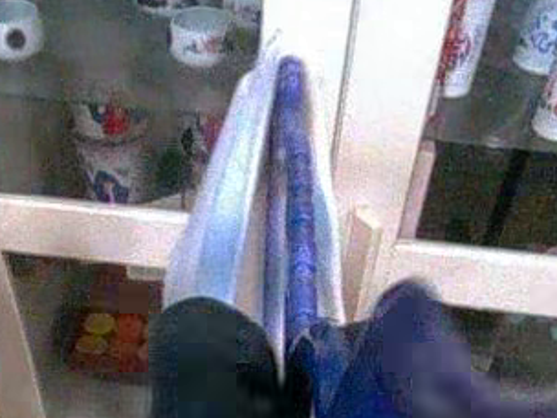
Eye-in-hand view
how far away is the spot at pixel (63, 121) from the camera in this shot
Answer: Its depth is about 0.748 m.
At what distance from the camera does the spot at pixel (231, 272) appear?
Answer: Its depth is about 0.113 m.
what depth is the spot at pixel (385, 94) at
Answer: 0.593 m, roughly.
Depth to the spot at pixel (415, 74), please.
Answer: Estimated at 0.579 m.
Give me the depth of the spot at pixel (554, 61).
Answer: About 0.670 m from the camera.
